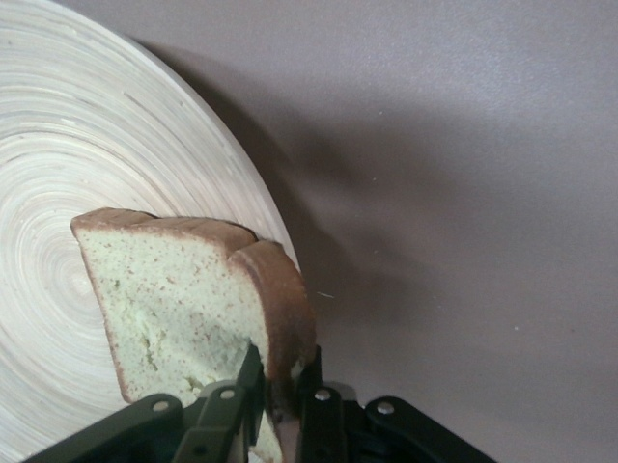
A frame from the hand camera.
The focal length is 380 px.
Prompt: Camera-to-bread seen at <182, 299> range?
Response: 16.7 cm

Prompt: Pixel <469, 403> closer than pixel <422, 119>? Yes or no?
Response: no

Prompt: Check whether pixel <387, 101> lies at a greater depth than pixel <521, 381>. Yes or no?
Response: no

Prompt: Report the point-to-point distance between the bread seen at <182, 299> and pixel <422, 119>.
Response: 13.4 cm

Prompt: What is the depth value of pixel <327, 314>?
Response: 20.8 cm

Prompt: What is the distance between the camera and pixel <394, 163>?
Response: 17.4 cm

Prompt: Please report the distance between the lens and pixel <460, 266>.
Response: 18.3 cm

Prompt: From pixel <327, 314>, how far is pixel <387, 101>?
Response: 11.5 cm

